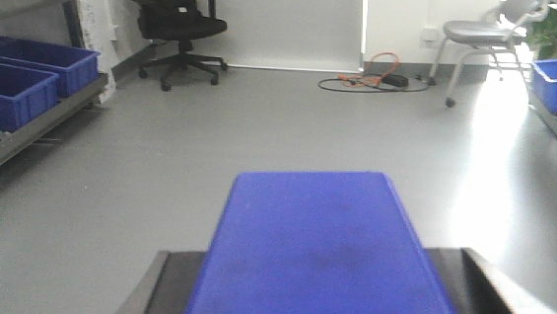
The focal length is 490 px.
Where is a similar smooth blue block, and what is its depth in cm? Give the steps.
Location: (318, 304)
Edge pixels: (195, 287), (442, 287)
Span in pixels = 442 - 195 = 247 px
Real span ~ 4.0 cm
Distance from the camera = focal length * real span / span in pixels = 490 * 4.0 / 247 = 7.9 cm
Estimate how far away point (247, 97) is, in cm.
306.7
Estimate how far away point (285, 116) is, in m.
2.792
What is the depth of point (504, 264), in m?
1.647
